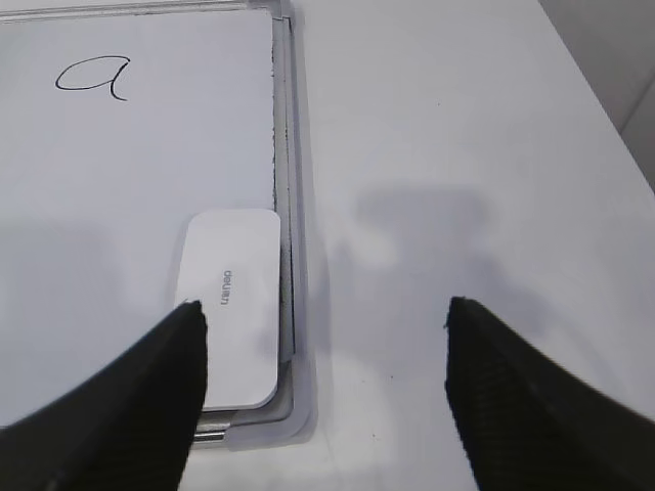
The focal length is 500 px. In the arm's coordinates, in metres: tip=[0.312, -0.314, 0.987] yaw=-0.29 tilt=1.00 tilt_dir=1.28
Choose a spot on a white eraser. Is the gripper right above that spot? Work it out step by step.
White eraser: pixel (232, 308)
Going straight down, the gripper lands at: (319, 461)
Offset right in the picture ~ -0.051 m
Offset up in the picture ~ 0.076 m
Picture right, in the arm's axes = (cos(yaw), sin(yaw)) = (cos(-0.29), sin(-0.29)) = (0.958, -0.286)
Picture up, in the arm's axes = (-sin(yaw), cos(yaw)) = (0.286, 0.958)
Move = offset right * picture right + offset up * picture up = -0.051 * (0.958, -0.286) + 0.076 * (0.286, 0.958) = (-0.027, 0.087) m
Goal = tip + move = (0.312, -0.314) + (-0.027, 0.087) = (0.285, -0.227) m
Length of the move = sqrt((-0.027)**2 + 0.087**2) = 0.091 m
Lined up (within 0.02 m)? 0.091 >= 0.02, so no
